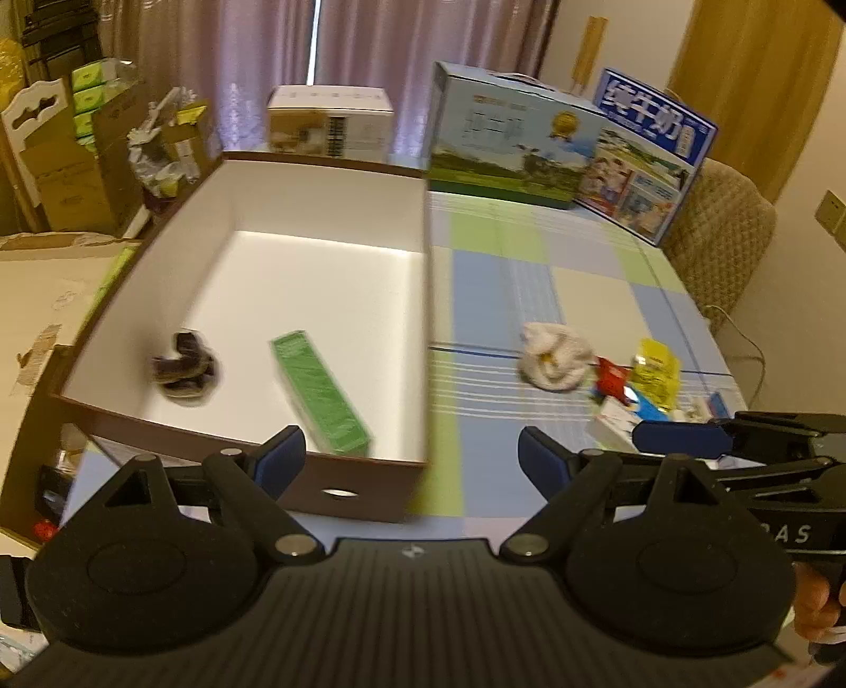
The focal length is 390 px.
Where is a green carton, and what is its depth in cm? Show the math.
Position in the image: (327, 414)
Edges: (299, 411), (337, 386)
Apparent span = sqrt((337 - 299)**2 + (411 - 386)**2) = 45 px
Physical span ~ 3.4 cm
Depth = focal length * physical span / apparent span = 390 * 3.4 / 45 = 29.5 cm
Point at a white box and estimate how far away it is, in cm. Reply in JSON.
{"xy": [348, 123], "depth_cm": 50.2}
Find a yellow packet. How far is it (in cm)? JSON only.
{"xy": [656, 369], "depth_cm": 40.1}
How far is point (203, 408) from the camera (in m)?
0.31
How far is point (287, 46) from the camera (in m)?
1.12
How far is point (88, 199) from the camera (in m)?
0.76
